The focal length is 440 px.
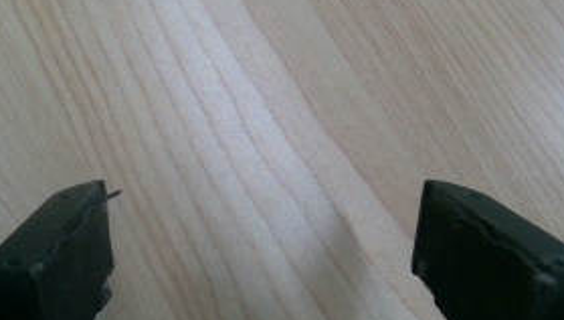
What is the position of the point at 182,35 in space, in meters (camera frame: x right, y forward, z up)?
(-0.032, 0.139, 0.039)

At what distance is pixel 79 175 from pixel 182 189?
0.100 feet

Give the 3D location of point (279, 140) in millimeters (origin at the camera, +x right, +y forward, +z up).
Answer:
(-1, 136, 6)

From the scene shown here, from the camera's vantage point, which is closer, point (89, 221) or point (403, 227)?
point (89, 221)

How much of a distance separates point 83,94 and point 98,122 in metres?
0.010

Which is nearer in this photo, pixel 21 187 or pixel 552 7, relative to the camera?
pixel 21 187

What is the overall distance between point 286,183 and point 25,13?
97mm

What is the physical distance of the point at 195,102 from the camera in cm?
13.4

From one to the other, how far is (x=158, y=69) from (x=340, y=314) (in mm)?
91

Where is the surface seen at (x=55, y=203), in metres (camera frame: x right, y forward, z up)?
(-0.043, 0.078, -0.008)

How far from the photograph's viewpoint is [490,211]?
0.273ft

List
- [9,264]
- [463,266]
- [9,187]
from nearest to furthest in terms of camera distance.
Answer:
[9,264] → [463,266] → [9,187]

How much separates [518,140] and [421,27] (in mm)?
48

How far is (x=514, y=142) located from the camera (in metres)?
0.151

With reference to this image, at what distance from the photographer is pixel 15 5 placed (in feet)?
0.430

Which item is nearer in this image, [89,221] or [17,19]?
[89,221]

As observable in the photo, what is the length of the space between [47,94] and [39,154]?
1.9 cm

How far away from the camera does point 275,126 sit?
0.450 ft

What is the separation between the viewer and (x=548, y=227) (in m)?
0.146

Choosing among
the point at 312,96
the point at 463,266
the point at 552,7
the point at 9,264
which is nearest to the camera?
the point at 9,264

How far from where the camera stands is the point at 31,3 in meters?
0.132

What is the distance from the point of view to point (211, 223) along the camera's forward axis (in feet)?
0.413

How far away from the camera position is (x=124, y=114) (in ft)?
0.423
